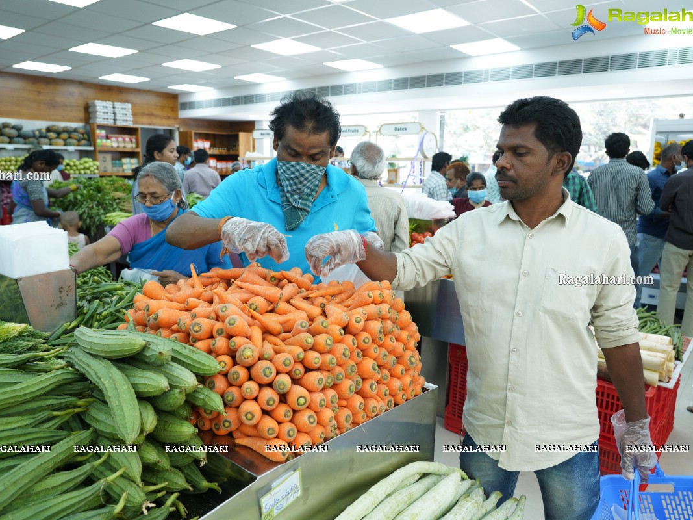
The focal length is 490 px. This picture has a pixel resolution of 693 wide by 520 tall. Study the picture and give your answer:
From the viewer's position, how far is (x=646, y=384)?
2812 millimetres

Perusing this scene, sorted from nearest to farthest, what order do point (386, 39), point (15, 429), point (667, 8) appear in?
point (15, 429) → point (667, 8) → point (386, 39)

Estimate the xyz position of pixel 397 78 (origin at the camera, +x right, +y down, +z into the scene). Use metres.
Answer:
(1.12, -3.96, 10.70)

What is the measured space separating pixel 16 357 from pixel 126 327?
32cm

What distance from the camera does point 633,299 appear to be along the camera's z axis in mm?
1637

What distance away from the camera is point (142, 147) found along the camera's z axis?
14071mm

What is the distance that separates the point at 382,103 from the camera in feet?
38.1

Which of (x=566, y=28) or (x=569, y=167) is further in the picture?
(x=566, y=28)

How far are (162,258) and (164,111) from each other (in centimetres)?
1317

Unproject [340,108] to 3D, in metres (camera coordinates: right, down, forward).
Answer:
(-0.16, -3.98, 12.84)

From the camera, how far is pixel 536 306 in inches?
62.1

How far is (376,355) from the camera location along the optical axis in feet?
4.87

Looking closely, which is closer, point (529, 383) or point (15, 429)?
point (15, 429)

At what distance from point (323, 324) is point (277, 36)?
7.88 metres

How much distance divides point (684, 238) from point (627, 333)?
475 centimetres

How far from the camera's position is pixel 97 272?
3.07 meters

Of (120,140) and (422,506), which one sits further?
(120,140)

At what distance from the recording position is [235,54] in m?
9.42

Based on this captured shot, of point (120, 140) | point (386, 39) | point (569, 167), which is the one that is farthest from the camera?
point (120, 140)

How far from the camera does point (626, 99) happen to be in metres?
10.4

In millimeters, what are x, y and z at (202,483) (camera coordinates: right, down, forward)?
(-346, 537, 1167)

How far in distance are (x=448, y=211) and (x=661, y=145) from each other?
427 centimetres

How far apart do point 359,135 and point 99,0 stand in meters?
5.01
